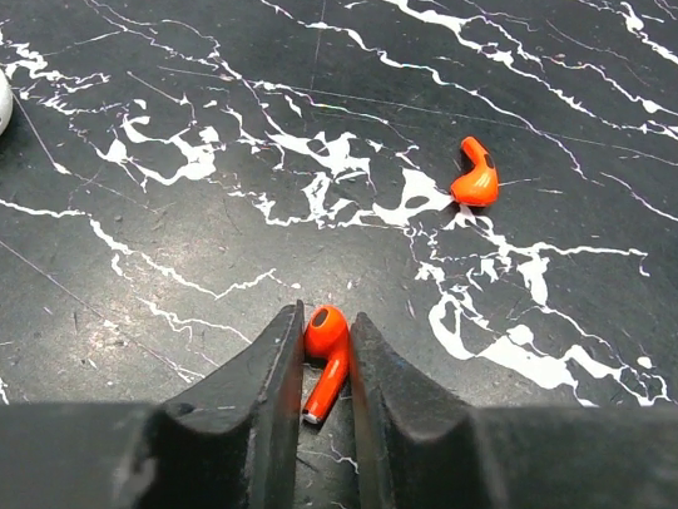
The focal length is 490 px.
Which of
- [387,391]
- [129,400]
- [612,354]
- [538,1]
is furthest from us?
[538,1]

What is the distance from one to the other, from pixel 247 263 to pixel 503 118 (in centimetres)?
12.4

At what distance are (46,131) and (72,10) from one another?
0.215 ft

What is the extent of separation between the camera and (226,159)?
7.18 inches

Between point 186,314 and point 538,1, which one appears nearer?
point 186,314

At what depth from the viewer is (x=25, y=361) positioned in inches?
5.59

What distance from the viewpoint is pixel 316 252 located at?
0.169 metres

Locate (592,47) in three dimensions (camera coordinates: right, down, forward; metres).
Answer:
(0.121, -0.099, 0.236)

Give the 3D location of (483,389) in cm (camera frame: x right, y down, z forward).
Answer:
(4.5, 4.3, 15.5)

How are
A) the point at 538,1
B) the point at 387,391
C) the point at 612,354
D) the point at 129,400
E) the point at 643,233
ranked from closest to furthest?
the point at 387,391, the point at 129,400, the point at 612,354, the point at 643,233, the point at 538,1

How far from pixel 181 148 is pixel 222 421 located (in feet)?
0.447

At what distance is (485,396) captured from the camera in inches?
6.05

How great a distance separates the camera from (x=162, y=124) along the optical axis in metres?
0.186

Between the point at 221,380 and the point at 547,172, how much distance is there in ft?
0.524

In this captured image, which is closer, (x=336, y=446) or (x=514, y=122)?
(x=336, y=446)

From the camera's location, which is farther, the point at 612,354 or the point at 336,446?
the point at 612,354

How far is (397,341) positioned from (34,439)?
13.3cm

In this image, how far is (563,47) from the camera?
0.233m

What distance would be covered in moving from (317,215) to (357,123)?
0.151 ft

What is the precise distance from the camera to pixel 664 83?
0.230 m

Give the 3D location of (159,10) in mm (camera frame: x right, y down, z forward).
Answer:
(-78, -106, 214)

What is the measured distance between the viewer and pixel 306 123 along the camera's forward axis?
0.637ft

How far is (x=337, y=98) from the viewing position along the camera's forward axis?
0.202 m
